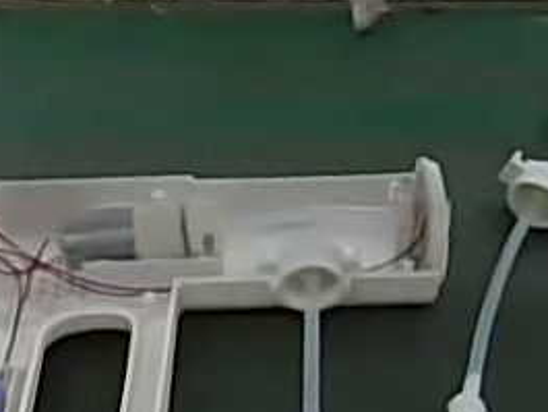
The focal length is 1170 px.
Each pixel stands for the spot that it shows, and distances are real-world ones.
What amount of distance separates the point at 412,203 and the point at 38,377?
0.561 feet

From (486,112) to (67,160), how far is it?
208 millimetres

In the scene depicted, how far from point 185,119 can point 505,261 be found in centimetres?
18.5

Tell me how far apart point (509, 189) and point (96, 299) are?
192mm

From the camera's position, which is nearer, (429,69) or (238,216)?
(238,216)

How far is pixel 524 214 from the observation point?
519mm

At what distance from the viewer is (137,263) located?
1.578 ft

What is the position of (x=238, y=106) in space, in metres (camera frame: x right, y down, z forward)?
(-0.018, -0.050, 0.592)

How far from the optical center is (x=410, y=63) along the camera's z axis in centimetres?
60.6

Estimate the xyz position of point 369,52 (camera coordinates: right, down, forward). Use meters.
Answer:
(0.050, -0.081, 0.615)

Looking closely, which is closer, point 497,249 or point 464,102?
point 497,249

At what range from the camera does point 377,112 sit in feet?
1.909

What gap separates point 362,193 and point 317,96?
10.0cm

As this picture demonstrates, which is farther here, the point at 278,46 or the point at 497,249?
the point at 278,46

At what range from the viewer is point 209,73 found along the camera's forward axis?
1.978 ft

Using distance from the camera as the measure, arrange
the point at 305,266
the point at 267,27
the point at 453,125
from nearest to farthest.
the point at 305,266 → the point at 453,125 → the point at 267,27

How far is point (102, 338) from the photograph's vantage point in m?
0.461

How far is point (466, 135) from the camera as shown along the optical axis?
1.838 feet

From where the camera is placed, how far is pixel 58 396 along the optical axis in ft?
1.480

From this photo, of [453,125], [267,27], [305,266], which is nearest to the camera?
[305,266]

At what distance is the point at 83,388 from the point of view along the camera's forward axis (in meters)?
0.452

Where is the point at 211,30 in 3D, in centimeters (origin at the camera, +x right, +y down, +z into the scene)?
(-3.3, -9.4, 62.5)

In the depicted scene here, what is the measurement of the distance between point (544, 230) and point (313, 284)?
0.120 meters
